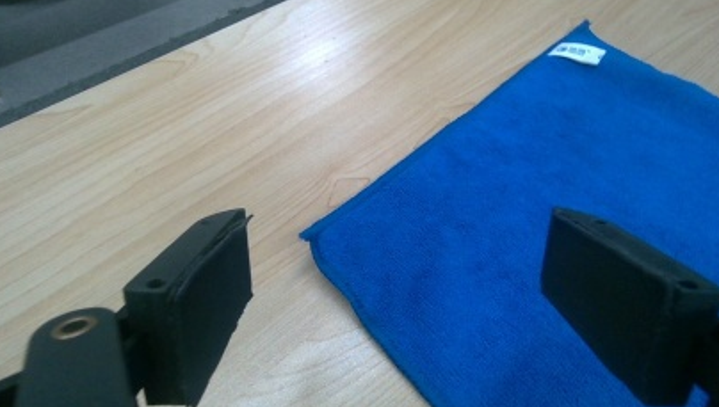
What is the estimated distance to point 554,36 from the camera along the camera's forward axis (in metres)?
0.315

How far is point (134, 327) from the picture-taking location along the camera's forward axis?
0.064 meters

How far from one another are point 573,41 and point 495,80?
8.4 cm

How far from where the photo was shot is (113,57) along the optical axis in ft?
3.839

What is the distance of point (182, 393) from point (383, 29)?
0.307 metres

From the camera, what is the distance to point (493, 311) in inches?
7.41

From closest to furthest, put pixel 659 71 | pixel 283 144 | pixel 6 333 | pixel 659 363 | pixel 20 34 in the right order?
pixel 659 363, pixel 6 333, pixel 283 144, pixel 659 71, pixel 20 34

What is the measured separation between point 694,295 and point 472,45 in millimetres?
282

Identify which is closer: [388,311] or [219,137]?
[388,311]

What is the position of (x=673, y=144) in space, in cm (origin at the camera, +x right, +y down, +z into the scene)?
(20.2, -3.8, 25.0)

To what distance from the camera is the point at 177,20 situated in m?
1.277

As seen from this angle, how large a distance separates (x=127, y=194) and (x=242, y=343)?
11.5 cm

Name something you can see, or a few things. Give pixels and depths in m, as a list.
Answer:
- white label (575, 54): 0.291 m
- cloth (554, 192): 0.227 m

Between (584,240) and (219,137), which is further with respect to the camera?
(219,137)

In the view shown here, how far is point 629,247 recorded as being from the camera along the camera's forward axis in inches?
3.04

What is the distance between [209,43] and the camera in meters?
0.299

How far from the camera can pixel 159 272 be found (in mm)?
68

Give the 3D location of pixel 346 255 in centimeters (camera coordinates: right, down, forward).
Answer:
(-0.7, 2.7, 20.2)
